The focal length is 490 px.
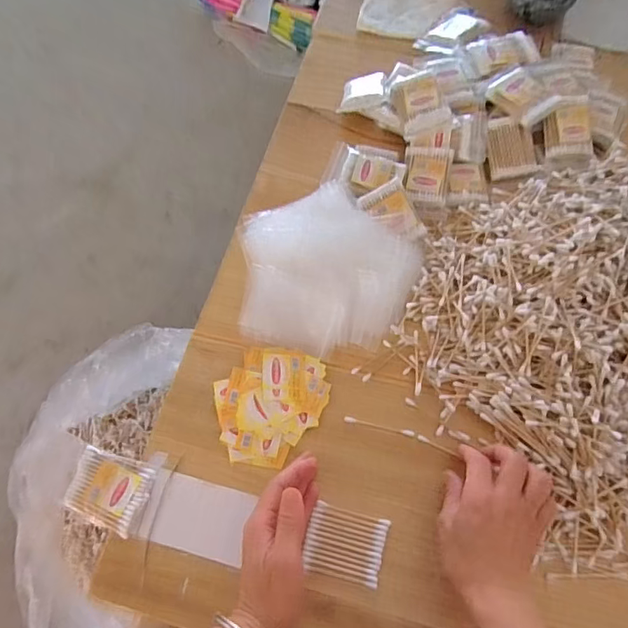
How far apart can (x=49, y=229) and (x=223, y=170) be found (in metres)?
0.506

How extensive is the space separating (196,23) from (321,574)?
5.798 ft

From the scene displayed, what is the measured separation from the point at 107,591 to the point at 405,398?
0.323 m

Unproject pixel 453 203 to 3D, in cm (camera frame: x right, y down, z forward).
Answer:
(16.5, -12.9, 59.4)

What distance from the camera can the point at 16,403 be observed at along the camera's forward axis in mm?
1032

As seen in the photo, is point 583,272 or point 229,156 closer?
point 583,272

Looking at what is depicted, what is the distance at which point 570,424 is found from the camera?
442 mm

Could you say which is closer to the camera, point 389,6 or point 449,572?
point 449,572

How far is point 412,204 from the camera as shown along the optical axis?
22.91 inches

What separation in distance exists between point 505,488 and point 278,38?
1.526 metres

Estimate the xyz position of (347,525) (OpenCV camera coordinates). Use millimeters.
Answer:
(30, 193, 429)

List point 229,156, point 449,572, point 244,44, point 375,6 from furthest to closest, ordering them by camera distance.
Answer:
point 244,44 → point 229,156 → point 375,6 → point 449,572

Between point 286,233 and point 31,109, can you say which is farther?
point 31,109

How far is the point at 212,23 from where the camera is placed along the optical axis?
5.419 ft

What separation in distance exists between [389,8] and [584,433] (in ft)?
2.196

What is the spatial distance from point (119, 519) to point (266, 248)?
30.1cm

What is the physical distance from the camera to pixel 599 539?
0.428 metres

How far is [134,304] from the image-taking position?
118.5 cm

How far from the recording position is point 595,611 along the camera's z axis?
411 millimetres

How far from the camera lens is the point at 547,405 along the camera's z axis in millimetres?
457

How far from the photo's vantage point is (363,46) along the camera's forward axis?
732 mm

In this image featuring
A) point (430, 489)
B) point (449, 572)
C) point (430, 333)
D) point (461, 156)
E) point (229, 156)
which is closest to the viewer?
point (449, 572)

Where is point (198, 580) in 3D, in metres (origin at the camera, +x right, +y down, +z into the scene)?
(-0.101, 0.234, 0.408)
